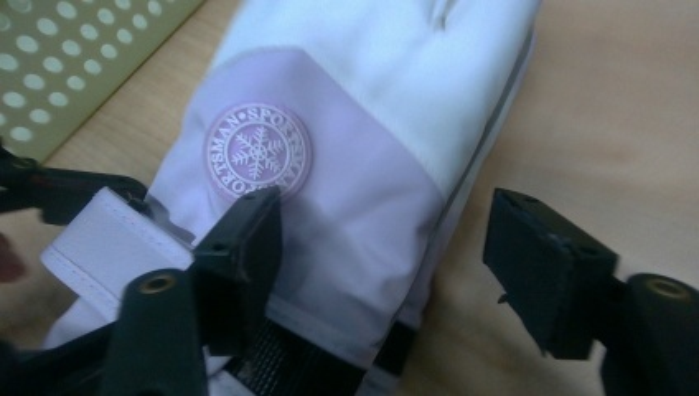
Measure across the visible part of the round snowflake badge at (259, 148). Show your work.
True span ≈ 2.8 cm
Edge pixels: (207, 152), (307, 146)
Apparent span = √((307 - 207)² + (152 - 146)²) = 100 px
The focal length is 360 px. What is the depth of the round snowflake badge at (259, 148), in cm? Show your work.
Depth = focal length · true span / apparent span = 360 · 2.8 / 100 = 10.1 cm
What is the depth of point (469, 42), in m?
0.100
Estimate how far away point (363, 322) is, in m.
0.091
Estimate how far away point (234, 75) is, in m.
0.107
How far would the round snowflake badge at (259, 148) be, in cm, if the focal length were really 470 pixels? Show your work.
Depth = focal length · true span / apparent span = 470 · 2.8 / 100 = 13.2 cm
